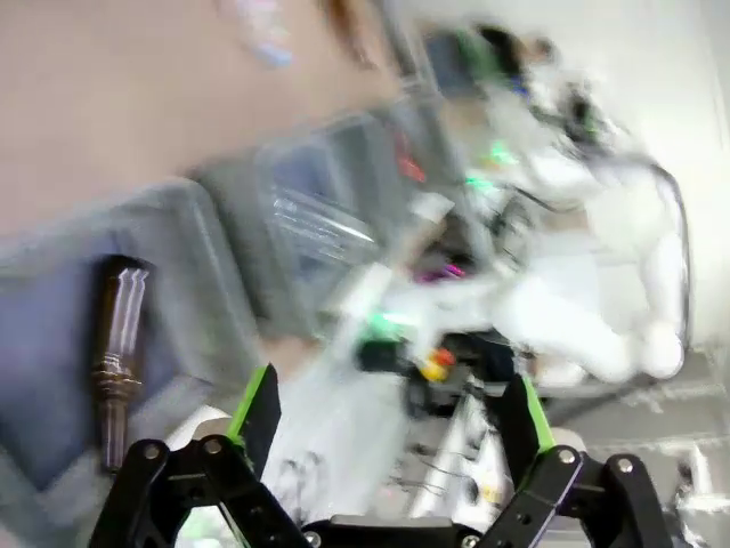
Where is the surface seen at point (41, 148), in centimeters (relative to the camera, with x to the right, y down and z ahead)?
(-29.4, -11.9, 28.1)

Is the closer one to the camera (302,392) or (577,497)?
(577,497)

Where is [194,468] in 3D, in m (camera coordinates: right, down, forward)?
(-0.042, 0.047, 0.090)

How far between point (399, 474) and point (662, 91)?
10.324 ft

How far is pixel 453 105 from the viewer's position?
6.120 ft

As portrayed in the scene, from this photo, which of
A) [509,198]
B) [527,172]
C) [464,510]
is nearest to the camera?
[464,510]

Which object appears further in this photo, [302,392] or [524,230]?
[524,230]

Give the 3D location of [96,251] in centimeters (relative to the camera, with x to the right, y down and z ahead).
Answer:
(-25.0, -2.6, 32.8)

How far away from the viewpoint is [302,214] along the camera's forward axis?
1.960 feet

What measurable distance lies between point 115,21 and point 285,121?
0.301 m

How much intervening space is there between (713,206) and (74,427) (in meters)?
3.850

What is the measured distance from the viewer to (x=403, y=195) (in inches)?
28.15

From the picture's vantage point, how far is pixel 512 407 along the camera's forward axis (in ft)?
0.403

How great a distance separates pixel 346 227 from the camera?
671 millimetres

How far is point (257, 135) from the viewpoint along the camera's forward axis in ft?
1.745

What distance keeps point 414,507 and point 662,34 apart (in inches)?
131.05

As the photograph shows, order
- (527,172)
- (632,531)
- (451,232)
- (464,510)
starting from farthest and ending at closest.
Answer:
(451,232) > (527,172) > (464,510) > (632,531)

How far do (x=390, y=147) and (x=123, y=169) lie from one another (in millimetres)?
443

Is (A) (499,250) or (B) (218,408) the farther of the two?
(A) (499,250)

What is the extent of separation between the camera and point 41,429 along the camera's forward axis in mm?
258

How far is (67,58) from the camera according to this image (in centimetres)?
29.3

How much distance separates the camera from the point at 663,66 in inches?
86.10

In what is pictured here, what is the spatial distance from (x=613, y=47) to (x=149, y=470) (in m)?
3.402
